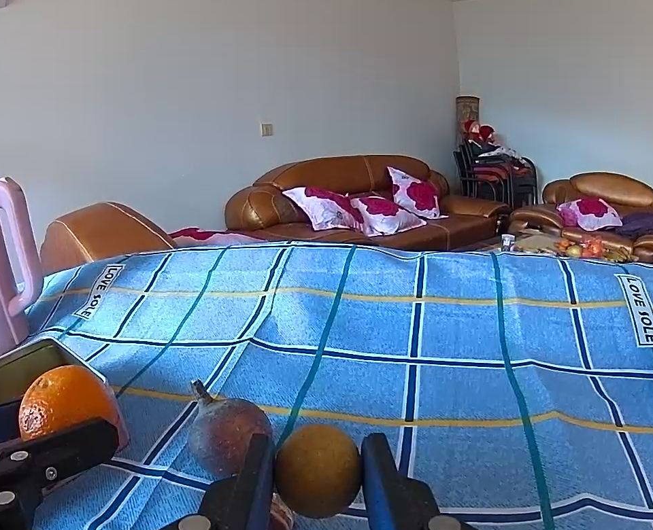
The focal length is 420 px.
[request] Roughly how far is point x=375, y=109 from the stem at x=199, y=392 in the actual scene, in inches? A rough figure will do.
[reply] About 140in apart.
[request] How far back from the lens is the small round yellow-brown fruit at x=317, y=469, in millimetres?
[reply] About 102mm from the camera.
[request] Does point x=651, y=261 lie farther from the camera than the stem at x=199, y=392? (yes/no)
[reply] yes
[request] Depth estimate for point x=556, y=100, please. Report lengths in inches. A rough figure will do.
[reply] I'd estimate 136in.
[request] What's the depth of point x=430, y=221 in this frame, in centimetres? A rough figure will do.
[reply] Looks like 290cm.
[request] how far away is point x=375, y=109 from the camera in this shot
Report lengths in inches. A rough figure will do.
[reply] I'd estimate 135in.
